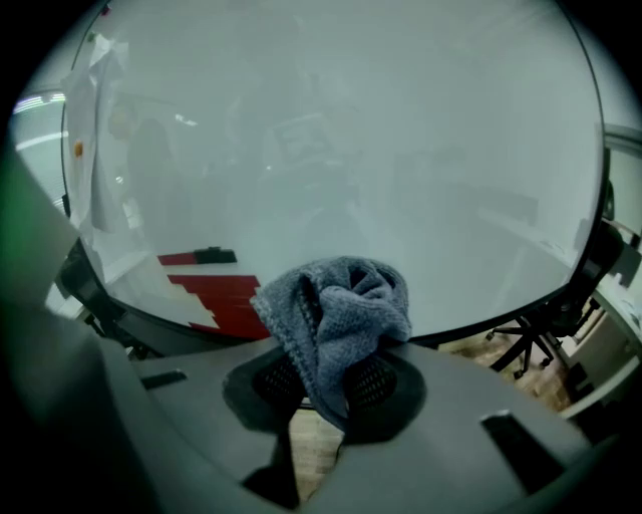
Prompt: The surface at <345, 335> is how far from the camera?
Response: Estimated at 6.9 cm.

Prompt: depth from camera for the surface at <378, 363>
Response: 6.6 cm or so.

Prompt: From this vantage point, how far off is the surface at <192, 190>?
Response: Estimated at 7.3 cm.

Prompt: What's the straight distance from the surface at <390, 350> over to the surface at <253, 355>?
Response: About 7.2 cm apart.

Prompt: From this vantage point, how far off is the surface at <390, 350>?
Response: That's 7.2 cm.

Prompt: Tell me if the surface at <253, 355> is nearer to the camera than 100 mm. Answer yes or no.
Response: yes

